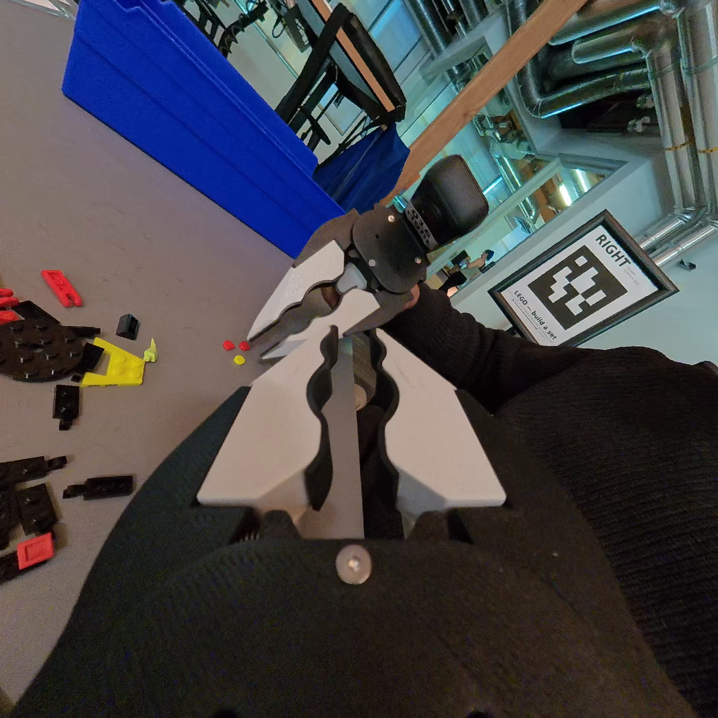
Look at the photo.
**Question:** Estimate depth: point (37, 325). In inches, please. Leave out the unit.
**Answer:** 5.6

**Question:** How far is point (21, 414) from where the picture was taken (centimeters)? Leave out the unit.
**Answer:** 12.5

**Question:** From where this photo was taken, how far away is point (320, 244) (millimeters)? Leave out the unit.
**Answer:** 236

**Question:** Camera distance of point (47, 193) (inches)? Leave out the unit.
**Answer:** 7.8

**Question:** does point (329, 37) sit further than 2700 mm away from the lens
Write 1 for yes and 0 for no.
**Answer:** 0

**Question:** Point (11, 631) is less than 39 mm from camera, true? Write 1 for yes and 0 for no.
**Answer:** 0

